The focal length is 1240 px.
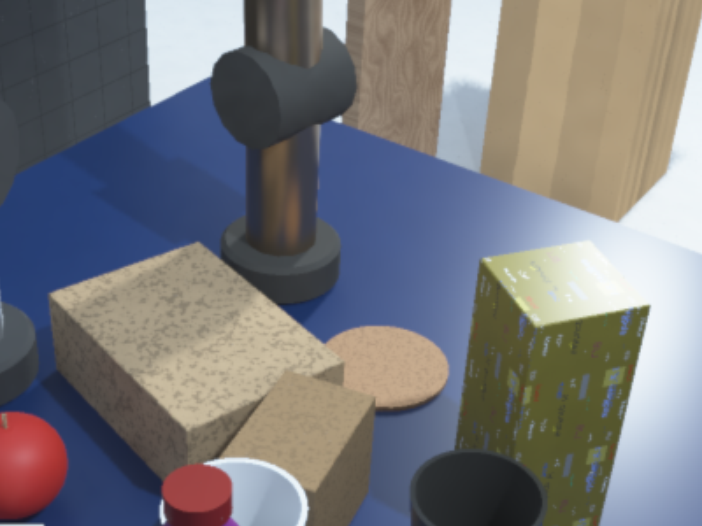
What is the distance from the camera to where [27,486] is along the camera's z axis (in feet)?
2.439

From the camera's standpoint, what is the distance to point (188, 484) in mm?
536

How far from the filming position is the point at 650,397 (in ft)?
2.972

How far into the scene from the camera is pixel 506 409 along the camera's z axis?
0.710m

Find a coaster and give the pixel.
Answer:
[392,365]

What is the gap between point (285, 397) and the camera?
757mm

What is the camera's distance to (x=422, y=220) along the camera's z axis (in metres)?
1.100

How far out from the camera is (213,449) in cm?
77.5

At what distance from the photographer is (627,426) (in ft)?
2.874
